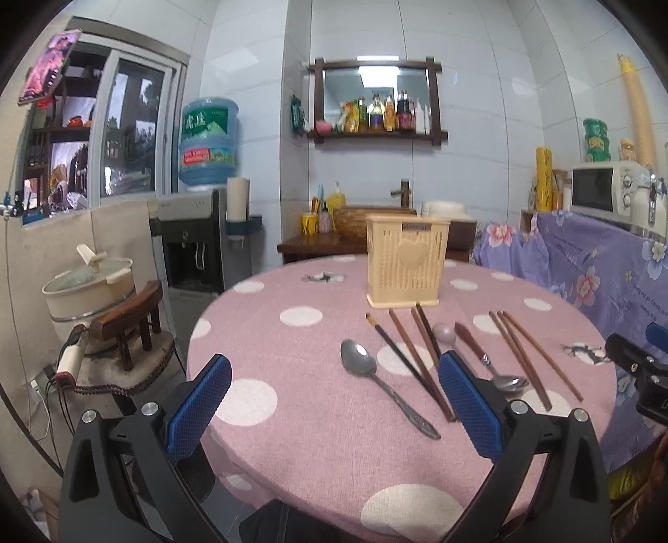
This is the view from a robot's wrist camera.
- Note to self: check how much farther the plain steel spoon seen at (x=376, y=380) is from the camera than the point at (x=350, y=417).
- 4.8 centimeters
- Note to self: check how much farther the point at (x=465, y=123) is from the camera than the point at (x=446, y=408).
- 92.1 centimeters
- Note to self: check how much farther the point at (x=515, y=183) is from the camera than the point at (x=449, y=380).
- 107.5 centimeters
